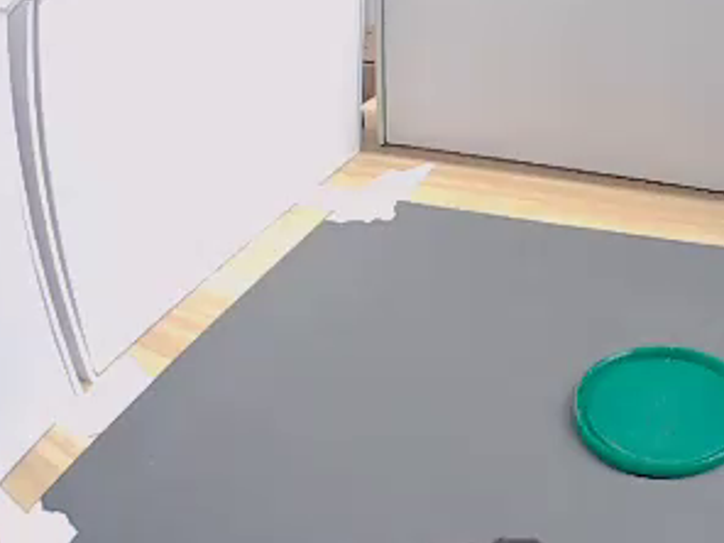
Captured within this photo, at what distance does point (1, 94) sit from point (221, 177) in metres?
0.193

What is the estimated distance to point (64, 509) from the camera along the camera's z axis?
23.7 centimetres

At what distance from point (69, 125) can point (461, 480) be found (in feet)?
0.740

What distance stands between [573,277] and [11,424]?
0.336 metres

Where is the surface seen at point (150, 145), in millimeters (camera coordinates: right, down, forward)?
(-113, -61, 336)

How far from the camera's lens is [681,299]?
0.361m

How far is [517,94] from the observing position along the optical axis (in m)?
0.519

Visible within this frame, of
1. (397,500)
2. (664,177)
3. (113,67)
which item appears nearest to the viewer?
(397,500)

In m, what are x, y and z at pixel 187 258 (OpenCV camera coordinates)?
(-0.104, -0.005, 0.390)

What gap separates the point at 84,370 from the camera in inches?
12.40

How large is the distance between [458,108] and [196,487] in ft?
1.297

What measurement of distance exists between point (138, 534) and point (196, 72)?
253 mm

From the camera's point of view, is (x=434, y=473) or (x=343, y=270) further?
(x=343, y=270)

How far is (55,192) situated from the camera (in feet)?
0.896

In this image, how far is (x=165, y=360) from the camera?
33.8 centimetres

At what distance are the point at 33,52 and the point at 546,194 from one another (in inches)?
15.04

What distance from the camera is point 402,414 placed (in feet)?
0.986

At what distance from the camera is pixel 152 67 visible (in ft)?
1.062

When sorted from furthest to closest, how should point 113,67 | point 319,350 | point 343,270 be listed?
1. point 343,270
2. point 319,350
3. point 113,67

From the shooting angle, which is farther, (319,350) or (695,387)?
(319,350)

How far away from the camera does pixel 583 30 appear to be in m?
0.469

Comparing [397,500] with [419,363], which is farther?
[419,363]

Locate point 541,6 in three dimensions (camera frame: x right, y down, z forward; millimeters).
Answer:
(129, -195, 473)
